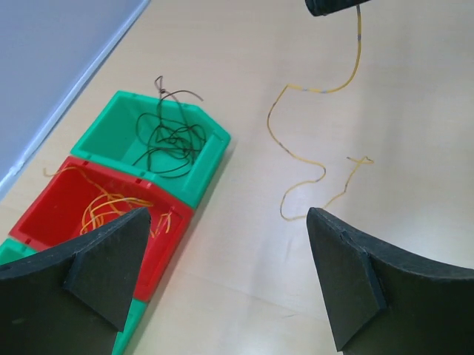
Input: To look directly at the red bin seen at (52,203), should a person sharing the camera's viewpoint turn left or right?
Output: left
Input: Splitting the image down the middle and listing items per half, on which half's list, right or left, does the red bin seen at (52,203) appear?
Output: left
